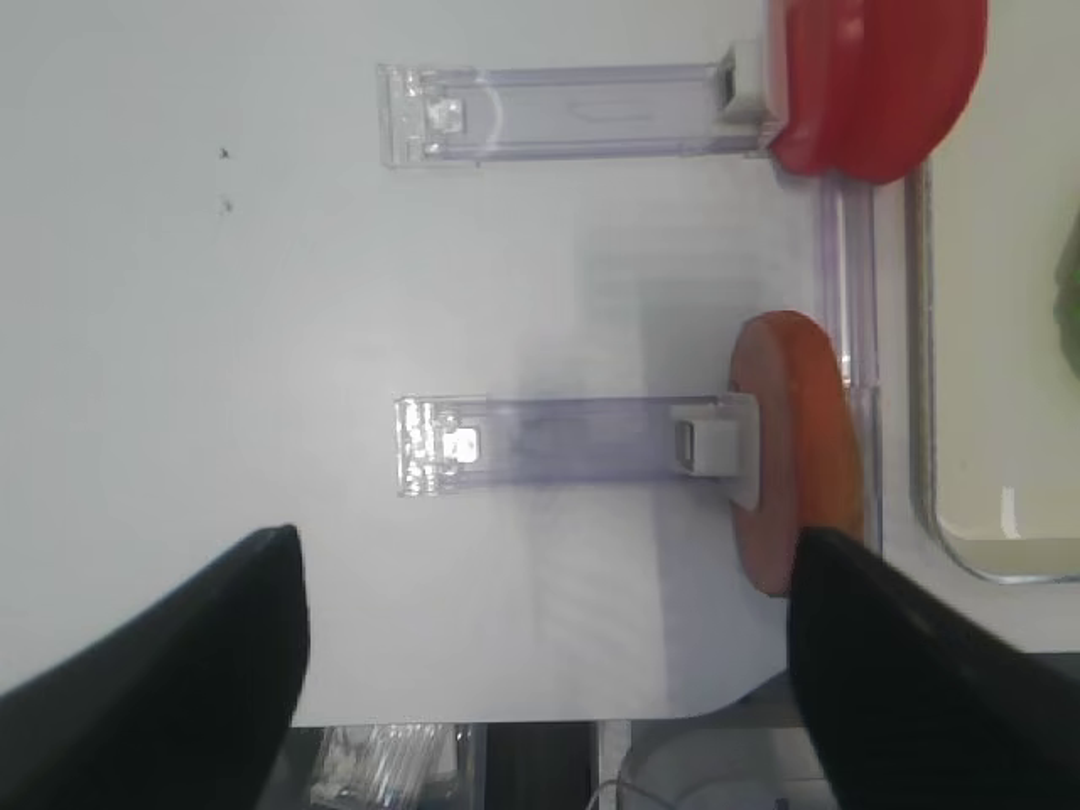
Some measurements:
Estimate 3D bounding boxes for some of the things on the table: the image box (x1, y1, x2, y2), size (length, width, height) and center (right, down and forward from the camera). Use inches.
1. clear plastic rail: [378, 42, 768, 167]; [5.6, 1.4, 1.6]; [0.4, -4.4, 11.7] in
2. clear plastic rail: [397, 393, 759, 506]; [5.0, 1.4, 2.1]; [0.3, 0.6, 11.8] in

